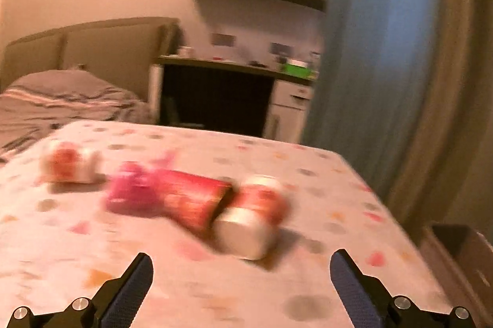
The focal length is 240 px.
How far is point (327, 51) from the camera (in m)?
1.04
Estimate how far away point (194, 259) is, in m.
0.24
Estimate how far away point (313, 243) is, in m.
0.30
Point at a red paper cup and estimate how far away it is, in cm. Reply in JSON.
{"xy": [193, 200], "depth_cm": 25.0}
